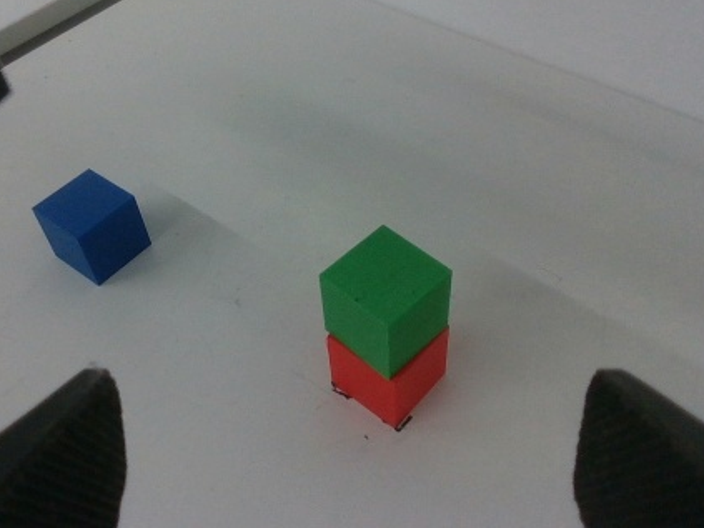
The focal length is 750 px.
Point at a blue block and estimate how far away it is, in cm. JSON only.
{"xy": [89, 217], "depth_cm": 51.5}
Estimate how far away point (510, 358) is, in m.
0.47
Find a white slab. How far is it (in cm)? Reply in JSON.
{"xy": [303, 120], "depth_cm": 63.7}
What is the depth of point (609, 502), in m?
0.11
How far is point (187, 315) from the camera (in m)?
0.52
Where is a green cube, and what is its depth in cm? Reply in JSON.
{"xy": [385, 285], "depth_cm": 38.6}
